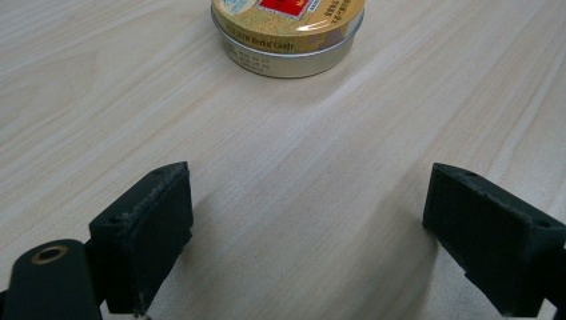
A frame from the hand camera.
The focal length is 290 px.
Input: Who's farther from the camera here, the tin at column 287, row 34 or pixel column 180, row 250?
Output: The tin at column 287, row 34.
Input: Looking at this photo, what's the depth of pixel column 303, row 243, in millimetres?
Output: 100 millimetres.
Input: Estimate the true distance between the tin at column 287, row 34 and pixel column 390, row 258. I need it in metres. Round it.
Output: 0.09 metres.
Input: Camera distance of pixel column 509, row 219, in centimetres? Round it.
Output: 6 centimetres.
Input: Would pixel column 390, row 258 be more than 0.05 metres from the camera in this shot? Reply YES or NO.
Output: YES.
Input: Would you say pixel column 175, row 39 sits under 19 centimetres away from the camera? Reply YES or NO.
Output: YES.
